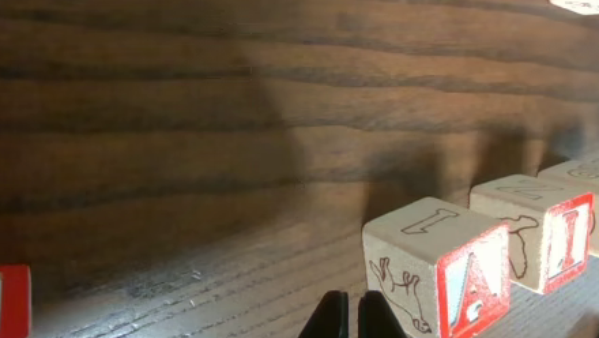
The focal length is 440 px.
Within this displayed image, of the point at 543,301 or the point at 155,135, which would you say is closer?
the point at 155,135

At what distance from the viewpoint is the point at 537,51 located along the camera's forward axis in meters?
0.160

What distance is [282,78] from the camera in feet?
0.361

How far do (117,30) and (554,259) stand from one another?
0.139 metres

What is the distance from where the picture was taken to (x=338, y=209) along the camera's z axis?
12.6cm

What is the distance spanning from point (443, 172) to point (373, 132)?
0.034 m

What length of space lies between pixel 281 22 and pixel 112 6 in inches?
1.44

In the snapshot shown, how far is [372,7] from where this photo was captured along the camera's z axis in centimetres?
11.9

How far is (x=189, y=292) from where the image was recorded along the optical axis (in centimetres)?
10.9

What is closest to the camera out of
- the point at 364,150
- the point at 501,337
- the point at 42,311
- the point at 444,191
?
the point at 42,311

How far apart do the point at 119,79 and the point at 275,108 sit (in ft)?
0.116

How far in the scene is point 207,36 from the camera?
0.326 feet

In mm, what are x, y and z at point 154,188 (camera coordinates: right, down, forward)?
(-31, 4, 100)

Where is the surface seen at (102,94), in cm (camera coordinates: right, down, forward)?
(-3.9, -1.5, 9.2)

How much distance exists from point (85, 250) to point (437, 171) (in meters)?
0.103

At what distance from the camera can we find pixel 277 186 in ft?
0.377

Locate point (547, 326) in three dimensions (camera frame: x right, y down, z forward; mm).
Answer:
(121, 77, 203)

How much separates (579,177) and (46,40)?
6.88 inches

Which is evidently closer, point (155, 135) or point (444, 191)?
point (155, 135)

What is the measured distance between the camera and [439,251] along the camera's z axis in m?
0.109

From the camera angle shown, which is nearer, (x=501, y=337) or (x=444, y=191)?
(x=444, y=191)

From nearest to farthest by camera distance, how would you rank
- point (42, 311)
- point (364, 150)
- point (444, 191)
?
point (42, 311)
point (364, 150)
point (444, 191)

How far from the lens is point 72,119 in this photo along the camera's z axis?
0.295 ft
